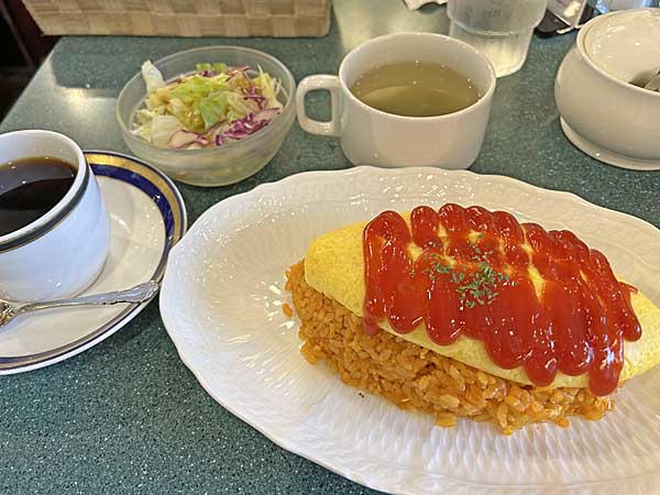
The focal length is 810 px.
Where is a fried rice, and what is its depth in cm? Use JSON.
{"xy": [425, 371], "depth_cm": 43.0}
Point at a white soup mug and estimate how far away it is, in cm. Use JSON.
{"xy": [399, 130], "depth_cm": 50.1}
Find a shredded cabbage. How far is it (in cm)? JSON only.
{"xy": [206, 106], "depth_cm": 55.9}
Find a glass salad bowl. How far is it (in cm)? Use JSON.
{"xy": [222, 154], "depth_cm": 52.4}
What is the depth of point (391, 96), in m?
0.542
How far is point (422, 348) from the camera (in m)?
0.427
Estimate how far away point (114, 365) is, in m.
0.468
